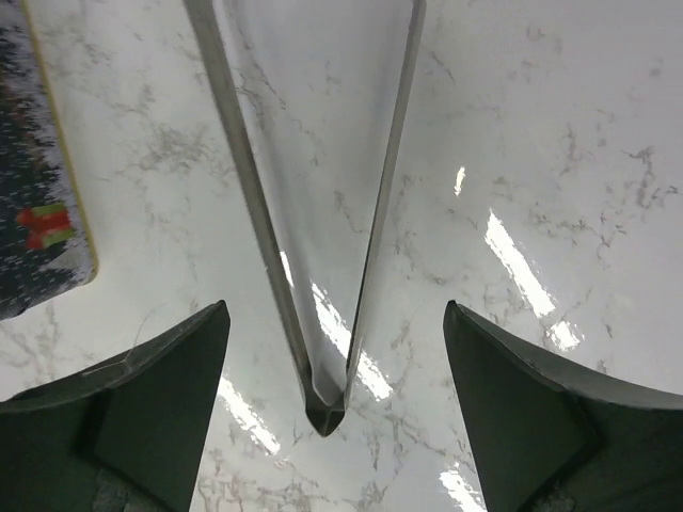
Compute the depth of point x=487, y=351 in camera coordinates. Answer: 10.7cm.
dist point x=660, y=89 to point x=487, y=351? Answer: 13.2cm.
Of point x=227, y=491 and point x=476, y=235, which is a longer way from the camera? Answer: Point x=227, y=491.
Point x=326, y=144 is less than 9.7cm from camera, true? True or false? Answer: False.
What's the as-the-crow-flies distance from point x=227, y=491 to point x=476, y=235? Answer: 21.3cm.
Estimate, in the real 3D scene, the distance from point x=80, y=61 to point x=308, y=370. Answer: 18.8cm.
